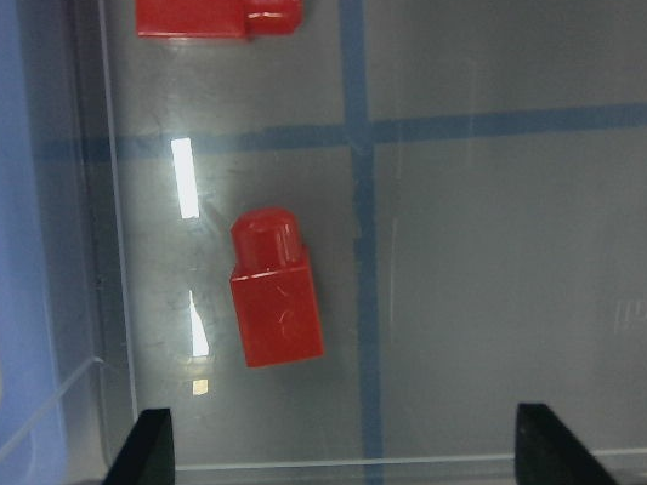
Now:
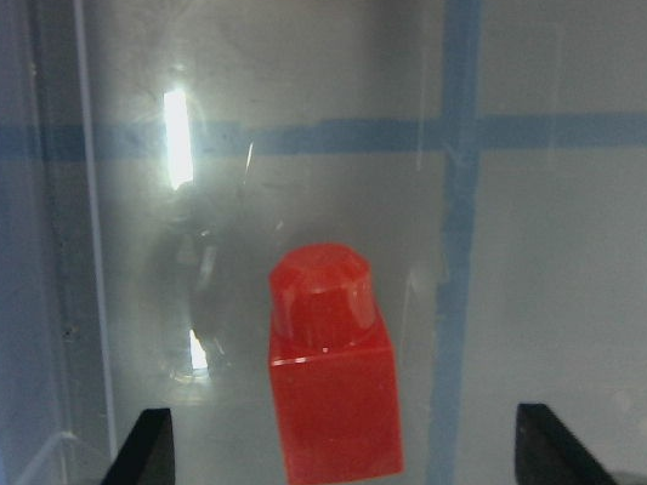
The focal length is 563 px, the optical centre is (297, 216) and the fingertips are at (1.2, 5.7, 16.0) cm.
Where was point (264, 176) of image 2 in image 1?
[227, 165]
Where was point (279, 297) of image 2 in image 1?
[236, 238]
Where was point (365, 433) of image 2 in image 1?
[295, 327]
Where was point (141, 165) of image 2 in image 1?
[147, 162]
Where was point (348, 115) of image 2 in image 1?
[282, 124]
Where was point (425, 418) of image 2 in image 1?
[354, 340]
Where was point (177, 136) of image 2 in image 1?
[170, 141]
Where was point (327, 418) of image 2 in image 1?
[269, 316]
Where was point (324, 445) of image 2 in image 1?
[268, 335]
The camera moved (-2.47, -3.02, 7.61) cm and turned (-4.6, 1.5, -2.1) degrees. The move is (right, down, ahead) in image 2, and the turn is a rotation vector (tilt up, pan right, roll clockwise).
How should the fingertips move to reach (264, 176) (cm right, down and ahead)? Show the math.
In image 1: (227, 165)
Lens distortion: small
Corrected for the turn = (227, 165) rotated by (4.6, -1.5, 2.1) degrees = (214, 116)
Parallax in y = 116 − 176 = -60 px
Pixels from centre = 116 − 216 = -100 px
Depth = (focal length × move down − pixels from centre × move ahead) ÷ parallax = (563 × (-3.02) − (-100) × 7.61) ÷ (-60) = (-1700.26 − (-761)) ÷ (-60) = -939.26 ÷ (-60) = 15.7 cm
Right of the camera = (x − centre x) × depth ÷ focal length = (264 − 297) × 15.7 ÷ 563 = -0.9 cm
Down from the camera = (y − centre y) × depth ÷ focal length = (176 − 216) × 15.7 ÷ 563 = -1.1 cm
Offset = (right, down, depth) − fingertips = (-0.9, -1.1, 15.7) − (1.2, 5.7, 16.0) = (-2.1, -6.8, -0.3) cm
Between the fingers? no
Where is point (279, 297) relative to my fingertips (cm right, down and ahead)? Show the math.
In image 1: (236, 238)
Lens distortion: small
Corrected for the turn = (236, 238) rotated by (4.6, -1.5, 2.1) degrees = (221, 190)
Parallax in y = 190 − 297 = -107 px
Pixels from centre = 190 − 216 = -26 px
Depth = (focal length × move down − pixels from centre × move ahead) ÷ parallax = (563 × (-3.02) − (-26) × 7.61) ÷ (-107) = (-1700.26 − (-197.86)) ÷ (-107) = -1502.4 ÷ (-107) = 14.0 cm
Right of the camera = (x − centre x) × depth ÷ focal length = (279 − 297) × 14.0 ÷ 563 = -0.4 cm
Down from the camera = (y − centre y) × depth ÷ focal length = (297 − 216) × 14.0 ÷ 563 = 2.0 cm
Offset = (right, down, depth) − fingertips = (-0.4, 2.0, 14.0) − (1.2, 5.7, 16.0) = (-1.6, -3.7, -2.0) cm
Between the fingers? no
